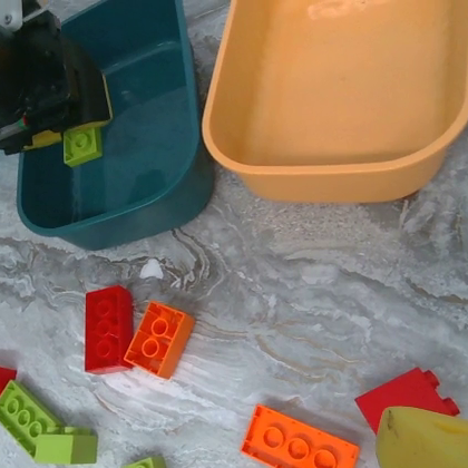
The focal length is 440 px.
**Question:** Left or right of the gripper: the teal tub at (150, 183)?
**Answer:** Left, no doubt.

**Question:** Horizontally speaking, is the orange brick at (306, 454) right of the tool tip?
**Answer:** yes

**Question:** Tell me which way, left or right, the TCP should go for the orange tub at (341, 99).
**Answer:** Pretty sure it's right.

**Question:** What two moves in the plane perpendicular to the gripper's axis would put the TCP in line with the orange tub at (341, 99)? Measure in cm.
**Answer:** The gripper should go 12.8 cm right and 4.7 cm up.

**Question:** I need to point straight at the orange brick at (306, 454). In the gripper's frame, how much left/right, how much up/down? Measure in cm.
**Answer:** It's 7.5 cm right and 13.5 cm down.

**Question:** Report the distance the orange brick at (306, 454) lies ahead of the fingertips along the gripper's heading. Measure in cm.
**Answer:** Still 11.4 cm.

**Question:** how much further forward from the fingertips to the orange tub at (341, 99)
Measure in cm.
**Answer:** About 29.4 cm.

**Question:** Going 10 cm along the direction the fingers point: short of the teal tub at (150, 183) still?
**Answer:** yes

